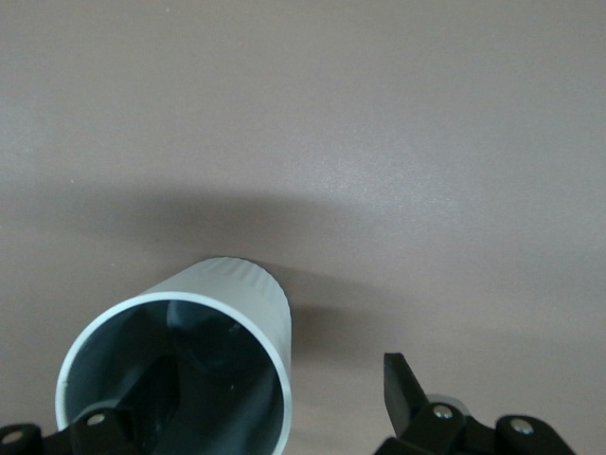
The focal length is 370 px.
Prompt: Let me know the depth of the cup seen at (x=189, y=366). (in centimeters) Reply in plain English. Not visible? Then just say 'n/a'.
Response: The camera is separated from the cup seen at (x=189, y=366) by 21cm.

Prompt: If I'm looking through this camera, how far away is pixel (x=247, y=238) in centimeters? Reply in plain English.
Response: Seen from the camera, pixel (x=247, y=238) lies at a depth of 21cm.

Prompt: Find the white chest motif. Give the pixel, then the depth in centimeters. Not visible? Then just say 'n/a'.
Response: n/a

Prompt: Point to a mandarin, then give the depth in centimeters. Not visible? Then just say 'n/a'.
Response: n/a

